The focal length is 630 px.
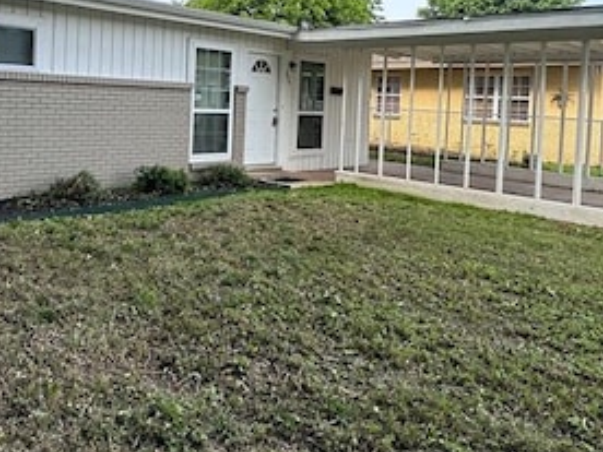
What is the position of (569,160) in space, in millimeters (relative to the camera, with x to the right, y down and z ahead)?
(6717, -1836, 17063)

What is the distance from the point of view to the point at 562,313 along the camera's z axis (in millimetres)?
4741

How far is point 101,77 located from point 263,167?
376 cm

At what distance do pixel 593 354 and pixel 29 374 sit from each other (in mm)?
3159

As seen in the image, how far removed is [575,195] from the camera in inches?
338

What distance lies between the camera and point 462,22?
8557 millimetres

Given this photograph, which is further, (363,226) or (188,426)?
(363,226)

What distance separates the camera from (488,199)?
9314 mm

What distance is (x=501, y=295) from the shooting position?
5.00 meters

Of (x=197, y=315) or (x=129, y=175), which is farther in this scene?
(x=129, y=175)

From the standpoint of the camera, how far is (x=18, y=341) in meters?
3.51

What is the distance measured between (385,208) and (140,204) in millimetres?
3022

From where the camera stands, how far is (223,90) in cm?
983

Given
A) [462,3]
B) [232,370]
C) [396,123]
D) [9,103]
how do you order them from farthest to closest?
[462,3] > [396,123] > [9,103] > [232,370]

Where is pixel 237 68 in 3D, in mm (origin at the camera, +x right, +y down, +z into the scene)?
(-1072, -2596, 9952)

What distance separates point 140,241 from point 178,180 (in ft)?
9.37

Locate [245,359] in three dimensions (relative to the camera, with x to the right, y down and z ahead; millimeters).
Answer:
(-330, 700, 3608)

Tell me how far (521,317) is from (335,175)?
665 centimetres

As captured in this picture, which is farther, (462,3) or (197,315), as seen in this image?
(462,3)

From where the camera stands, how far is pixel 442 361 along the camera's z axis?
381 centimetres

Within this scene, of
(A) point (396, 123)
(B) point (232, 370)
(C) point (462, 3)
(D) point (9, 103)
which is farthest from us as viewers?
(C) point (462, 3)

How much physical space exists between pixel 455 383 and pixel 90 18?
6320 mm

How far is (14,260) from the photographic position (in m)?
4.73
